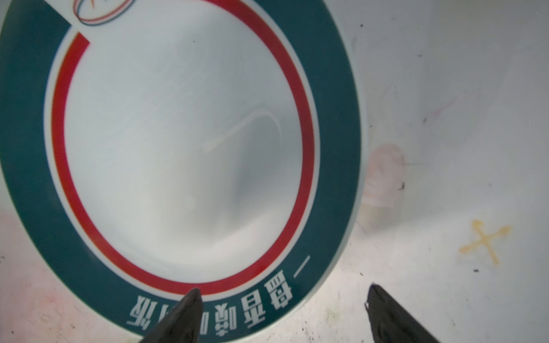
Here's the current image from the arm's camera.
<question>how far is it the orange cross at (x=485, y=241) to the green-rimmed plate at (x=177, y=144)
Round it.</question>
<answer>Roughly 18 centimetres</answer>
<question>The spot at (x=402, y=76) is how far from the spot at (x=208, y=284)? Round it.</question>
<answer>Roughly 15 centimetres</answer>
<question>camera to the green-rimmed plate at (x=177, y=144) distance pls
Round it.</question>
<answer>Roughly 13 centimetres</answer>
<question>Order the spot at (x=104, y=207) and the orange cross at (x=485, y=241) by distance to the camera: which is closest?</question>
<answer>The orange cross at (x=485, y=241)</answer>
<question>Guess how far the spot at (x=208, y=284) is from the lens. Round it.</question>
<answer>Roughly 12 centimetres</answer>
